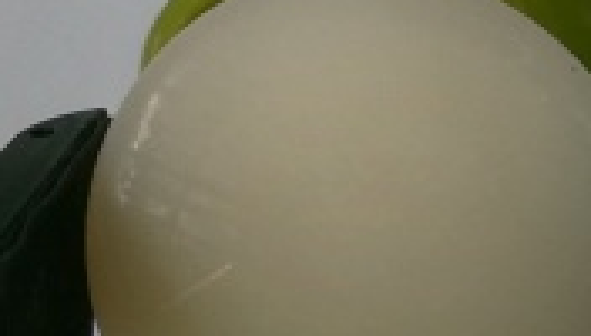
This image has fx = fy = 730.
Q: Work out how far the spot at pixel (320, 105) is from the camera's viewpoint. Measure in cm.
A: Looks like 7.3 cm.
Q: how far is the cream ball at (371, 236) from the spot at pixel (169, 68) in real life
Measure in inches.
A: Close to 1.1 in.
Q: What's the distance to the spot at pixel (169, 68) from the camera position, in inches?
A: I'd say 3.1 in.
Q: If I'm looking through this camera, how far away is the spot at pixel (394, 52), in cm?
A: It's roughly 7.4 cm from the lens.
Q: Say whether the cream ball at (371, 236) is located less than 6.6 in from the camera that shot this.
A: Yes.
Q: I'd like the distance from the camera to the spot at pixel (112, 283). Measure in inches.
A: 3.1 in from the camera.
